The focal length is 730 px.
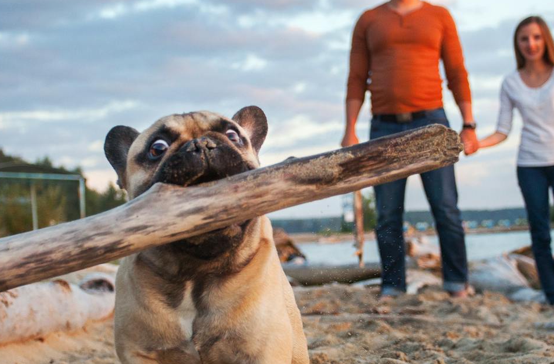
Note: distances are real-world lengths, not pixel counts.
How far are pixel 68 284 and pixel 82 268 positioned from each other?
4220 mm

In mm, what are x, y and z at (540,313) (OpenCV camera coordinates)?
(2936, 1465, 8056)

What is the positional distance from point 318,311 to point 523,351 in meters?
2.89

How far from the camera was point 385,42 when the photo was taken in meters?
8.32

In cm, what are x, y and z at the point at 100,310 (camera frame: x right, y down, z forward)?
(-185, 136, 765)

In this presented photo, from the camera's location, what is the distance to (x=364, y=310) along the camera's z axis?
7781 millimetres

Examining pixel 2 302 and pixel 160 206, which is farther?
pixel 2 302

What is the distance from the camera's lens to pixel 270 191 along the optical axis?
9.33ft

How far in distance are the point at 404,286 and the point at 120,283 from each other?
623 cm

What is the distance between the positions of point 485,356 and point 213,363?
2.74m

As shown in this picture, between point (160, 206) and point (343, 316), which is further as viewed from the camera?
point (343, 316)

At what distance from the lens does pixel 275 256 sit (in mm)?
3544

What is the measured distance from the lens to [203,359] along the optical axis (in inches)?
123

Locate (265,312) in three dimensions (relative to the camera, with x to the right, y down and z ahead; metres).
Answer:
(-0.05, 0.57, 3.16)

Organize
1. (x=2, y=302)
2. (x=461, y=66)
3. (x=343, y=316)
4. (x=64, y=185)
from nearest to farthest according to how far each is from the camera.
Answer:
(x=2, y=302) < (x=343, y=316) < (x=461, y=66) < (x=64, y=185)

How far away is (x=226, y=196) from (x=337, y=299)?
659 centimetres

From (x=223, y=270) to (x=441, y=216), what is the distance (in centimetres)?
574

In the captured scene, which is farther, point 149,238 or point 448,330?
point 448,330

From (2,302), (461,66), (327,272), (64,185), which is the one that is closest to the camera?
(2,302)

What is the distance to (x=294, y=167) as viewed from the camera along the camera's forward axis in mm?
2880

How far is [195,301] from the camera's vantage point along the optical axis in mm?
3115

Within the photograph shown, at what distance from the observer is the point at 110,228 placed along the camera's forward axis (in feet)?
9.01

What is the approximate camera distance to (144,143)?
11.4 feet
